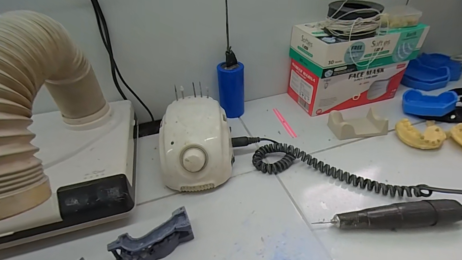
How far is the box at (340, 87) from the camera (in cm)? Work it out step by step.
Edge pixels: (288, 87), (397, 90)
Physical span ≈ 22.6 cm
Apparent span = sqrt((397 - 288)^2 + (90 - 87)^2) = 109 px
Focal length ≈ 240 px
Depth = focal length * physical span / apparent span = 240 * 22.6 / 109 = 49.8 cm
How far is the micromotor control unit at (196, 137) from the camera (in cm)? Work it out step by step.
Edge pixels: (197, 96), (197, 191)
Physical span ≈ 14.5 cm
Apparent span = 191 - 96 = 95 px
Depth = focal length * physical span / apparent span = 240 * 14.5 / 95 = 36.6 cm
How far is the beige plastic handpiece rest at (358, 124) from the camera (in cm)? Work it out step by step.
Edge pixels: (327, 126), (388, 121)
Physical span ≈ 10.9 cm
Apparent span = sqrt((388 - 327)^2 + (126 - 121)^2) = 61 px
Depth = focal length * physical span / apparent span = 240 * 10.9 / 61 = 42.9 cm
